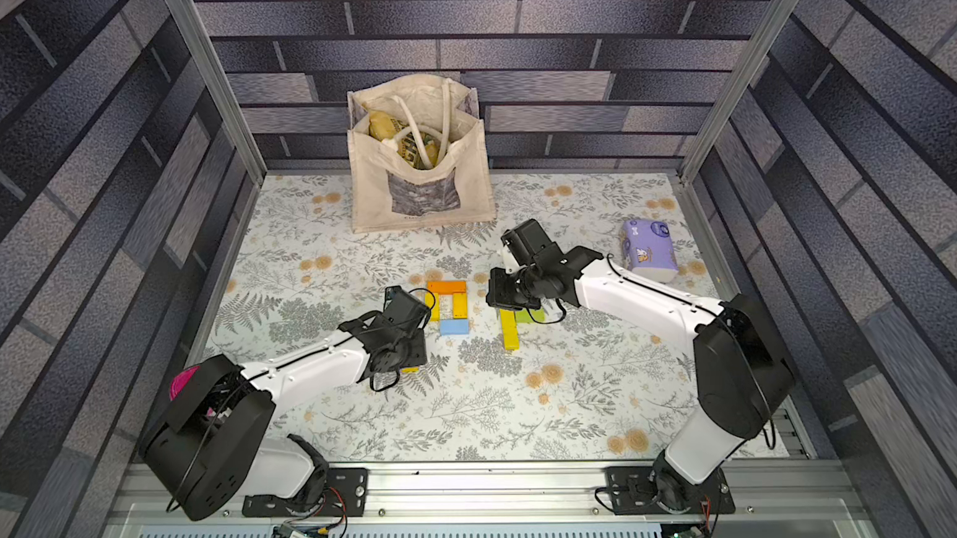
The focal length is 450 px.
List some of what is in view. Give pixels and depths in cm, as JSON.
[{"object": "beige canvas tote bag", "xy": [419, 149], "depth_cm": 97.5}]
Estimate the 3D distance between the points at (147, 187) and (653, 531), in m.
1.05
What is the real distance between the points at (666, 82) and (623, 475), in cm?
84.8
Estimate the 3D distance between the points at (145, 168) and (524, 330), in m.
0.79
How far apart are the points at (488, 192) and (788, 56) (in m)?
0.67
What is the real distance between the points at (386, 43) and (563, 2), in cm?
38.5
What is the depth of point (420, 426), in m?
0.83
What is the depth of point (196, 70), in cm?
98.5
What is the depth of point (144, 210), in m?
0.81
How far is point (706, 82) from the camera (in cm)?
106.6
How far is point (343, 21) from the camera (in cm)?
95.2
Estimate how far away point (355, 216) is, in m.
1.08
